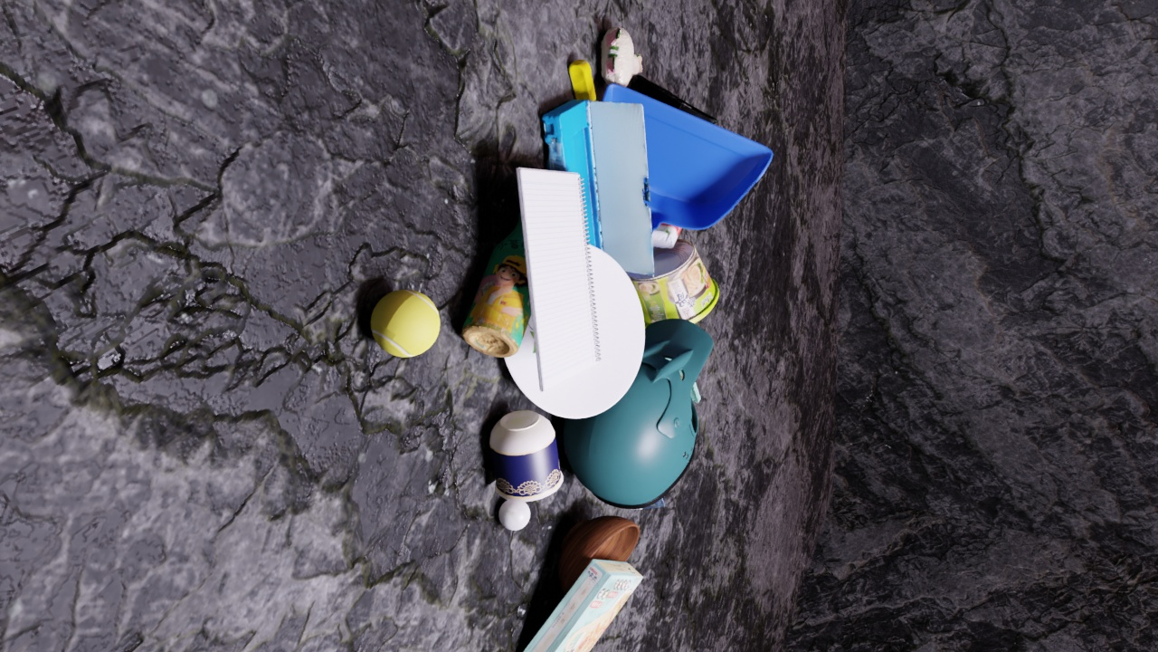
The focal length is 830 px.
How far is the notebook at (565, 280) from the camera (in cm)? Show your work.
Endpoints: (549, 170), (570, 377)
Physical size ≈ 24.8 cm
Apparent size = √((570 - 549)² + (377 - 170)²) = 208 px
Distance from the camera = focal length × physical size / apparent size = 830 × 24.8 / 208 = 99.0 cm
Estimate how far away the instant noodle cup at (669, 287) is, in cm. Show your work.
Endpoints: (678, 240), (703, 318)
Physical size ≈ 13.1 cm
Apparent size = √((703 - 678)² + (318 - 240)²) = 82 px
Distance from the camera = focal length × physical size / apparent size = 830 × 13.1 / 82 = 132.6 cm
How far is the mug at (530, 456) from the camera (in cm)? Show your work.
Endpoints: (525, 410), (526, 502)
Physical size ≈ 11.4 cm
Apparent size = √((526 - 525)² + (502 - 410)²) = 92 px
Distance from the camera = focal length × physical size / apparent size = 830 × 11.4 / 92 = 102.8 cm
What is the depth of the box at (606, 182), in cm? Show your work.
Endpoints: (615, 102), (628, 273)
Physical size ≈ 22.6 cm
Apparent size = √((628 - 615)² + (273 - 102)²) = 171 px
Distance from the camera = focal length × physical size / apparent size = 830 × 22.6 / 171 = 109.7 cm
